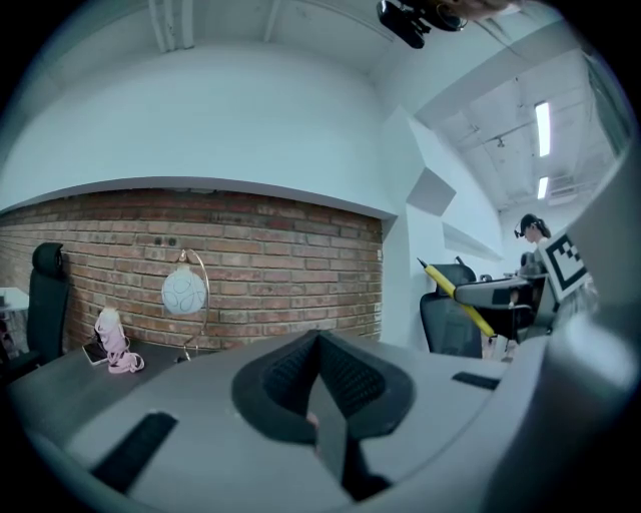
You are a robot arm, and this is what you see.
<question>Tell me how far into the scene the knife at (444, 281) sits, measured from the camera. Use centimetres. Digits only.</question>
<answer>18.9</answer>
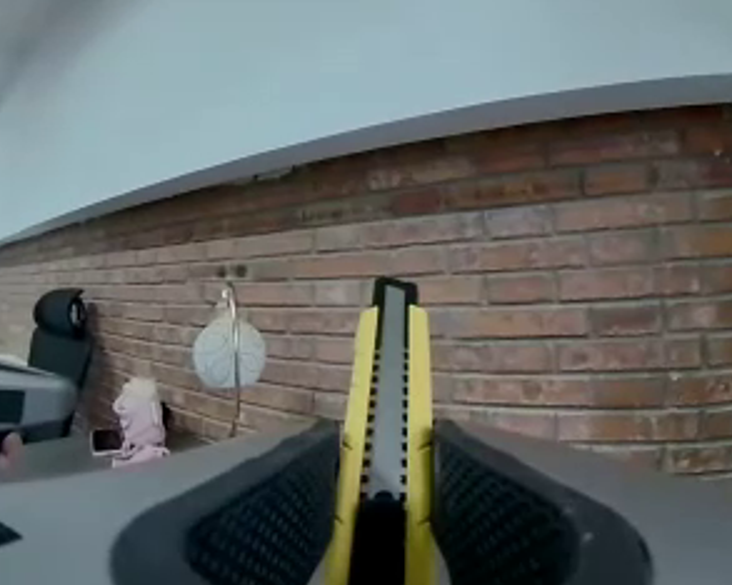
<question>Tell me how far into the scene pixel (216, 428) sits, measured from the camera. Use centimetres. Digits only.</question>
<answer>93.9</answer>
